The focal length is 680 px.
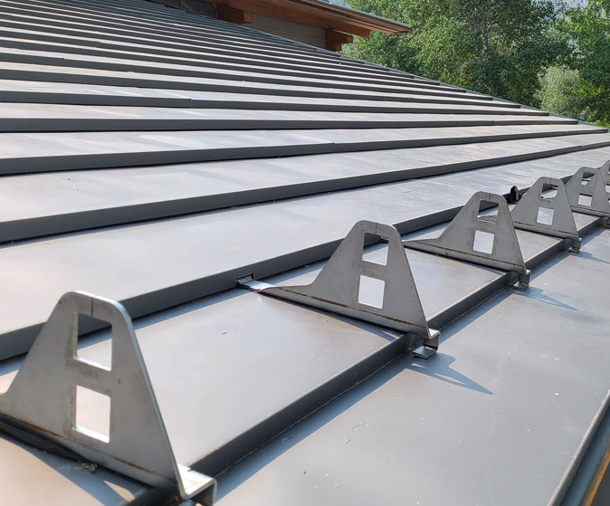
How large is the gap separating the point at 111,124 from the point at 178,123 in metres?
0.46

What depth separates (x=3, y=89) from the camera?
2.94 metres

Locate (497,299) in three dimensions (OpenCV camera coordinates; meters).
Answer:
(0.62, 0.15, 2.21)

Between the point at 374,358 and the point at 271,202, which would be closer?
the point at 374,358

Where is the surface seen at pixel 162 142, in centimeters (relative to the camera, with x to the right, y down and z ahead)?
(-63, -49, 298)

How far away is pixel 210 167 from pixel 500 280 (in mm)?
1300

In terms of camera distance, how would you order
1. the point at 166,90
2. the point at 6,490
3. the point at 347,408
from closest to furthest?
the point at 6,490, the point at 347,408, the point at 166,90

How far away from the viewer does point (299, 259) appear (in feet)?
6.85

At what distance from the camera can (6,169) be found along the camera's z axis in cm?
214

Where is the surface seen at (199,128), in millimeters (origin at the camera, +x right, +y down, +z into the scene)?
(-546, -641, 3499)

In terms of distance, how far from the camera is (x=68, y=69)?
12.5 ft

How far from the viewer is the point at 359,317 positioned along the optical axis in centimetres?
170

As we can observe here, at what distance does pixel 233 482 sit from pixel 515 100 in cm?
2845

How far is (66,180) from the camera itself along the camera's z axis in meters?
2.22

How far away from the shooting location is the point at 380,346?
61.8 inches

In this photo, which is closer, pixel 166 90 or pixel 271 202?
pixel 271 202

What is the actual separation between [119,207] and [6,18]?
3.54m

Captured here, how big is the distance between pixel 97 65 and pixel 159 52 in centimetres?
121

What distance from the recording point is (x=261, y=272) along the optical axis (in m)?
1.93

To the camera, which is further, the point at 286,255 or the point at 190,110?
the point at 190,110

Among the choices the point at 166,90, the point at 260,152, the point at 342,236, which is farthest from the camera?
the point at 166,90

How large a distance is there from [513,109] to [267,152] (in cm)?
682

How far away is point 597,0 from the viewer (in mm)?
25458
